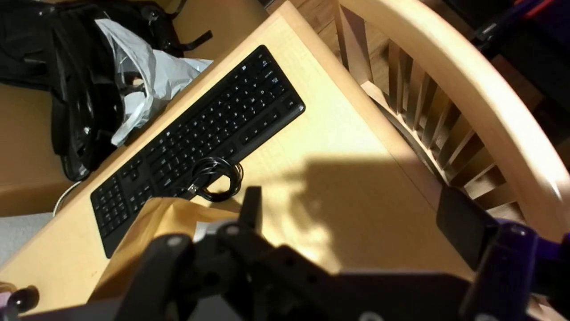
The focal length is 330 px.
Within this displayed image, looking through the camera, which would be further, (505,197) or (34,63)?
(34,63)

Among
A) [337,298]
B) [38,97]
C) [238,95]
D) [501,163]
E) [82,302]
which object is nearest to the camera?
[337,298]

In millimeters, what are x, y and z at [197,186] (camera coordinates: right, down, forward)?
(-142, 40, 513)

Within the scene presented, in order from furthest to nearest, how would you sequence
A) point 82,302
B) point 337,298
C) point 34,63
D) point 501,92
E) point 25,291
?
point 34,63 → point 25,291 → point 82,302 → point 501,92 → point 337,298

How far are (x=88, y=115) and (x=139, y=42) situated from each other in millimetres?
195

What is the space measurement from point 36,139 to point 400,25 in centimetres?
86.1

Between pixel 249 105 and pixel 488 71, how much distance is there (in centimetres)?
31.6

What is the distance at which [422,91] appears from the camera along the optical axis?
45.0cm

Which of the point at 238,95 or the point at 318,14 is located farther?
the point at 318,14

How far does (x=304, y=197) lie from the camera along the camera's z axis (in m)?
0.470

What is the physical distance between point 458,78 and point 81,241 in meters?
0.698

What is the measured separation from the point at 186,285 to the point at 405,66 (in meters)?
0.451

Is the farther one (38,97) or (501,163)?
(38,97)

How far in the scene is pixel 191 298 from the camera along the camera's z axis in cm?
11.0

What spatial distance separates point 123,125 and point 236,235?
2.209 feet

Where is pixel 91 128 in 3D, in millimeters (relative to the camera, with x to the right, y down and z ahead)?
(-423, -70, 704)

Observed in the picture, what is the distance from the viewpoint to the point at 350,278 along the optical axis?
0.098 m

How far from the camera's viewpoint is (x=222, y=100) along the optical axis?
52.7 centimetres

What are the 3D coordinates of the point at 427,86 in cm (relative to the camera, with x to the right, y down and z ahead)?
(18.7, -10.0, 43.8)

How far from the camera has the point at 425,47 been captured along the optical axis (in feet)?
1.132

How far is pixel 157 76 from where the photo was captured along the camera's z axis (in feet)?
2.305

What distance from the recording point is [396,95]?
543 mm

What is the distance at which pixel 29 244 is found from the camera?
70.3 centimetres
